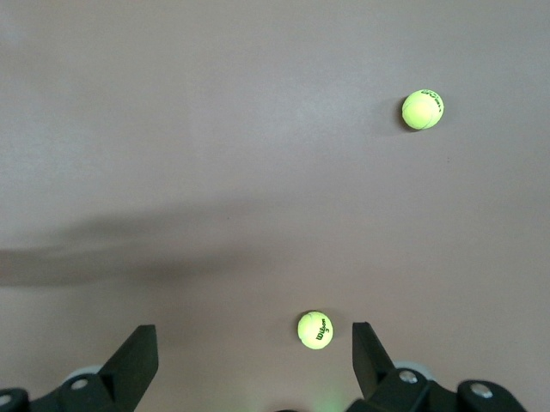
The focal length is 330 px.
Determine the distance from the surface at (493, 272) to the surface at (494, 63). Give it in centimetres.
Roughly 40.2 centimetres

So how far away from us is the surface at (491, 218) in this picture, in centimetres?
Roughly 64.9 centimetres

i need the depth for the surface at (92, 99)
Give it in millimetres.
Roughly 594 millimetres

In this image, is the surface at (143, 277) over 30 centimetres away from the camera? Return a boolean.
True

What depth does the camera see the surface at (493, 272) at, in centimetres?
Roughly 67.0 centimetres

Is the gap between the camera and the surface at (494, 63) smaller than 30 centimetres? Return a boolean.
False

